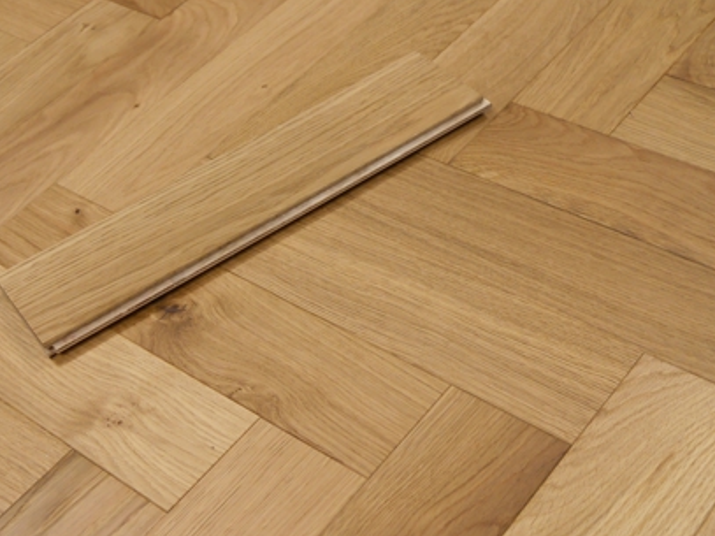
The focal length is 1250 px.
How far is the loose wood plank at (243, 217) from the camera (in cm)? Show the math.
Endpoints: (24, 323), (456, 79)
Real span: about 38.9 cm
Span in pixels = sqrt((456 - 24)^2 + (323 - 79)^2) = 496 px
Distance = focal length * real span / span in pixels = 1250 * 38.9 / 496 = 98.0 cm
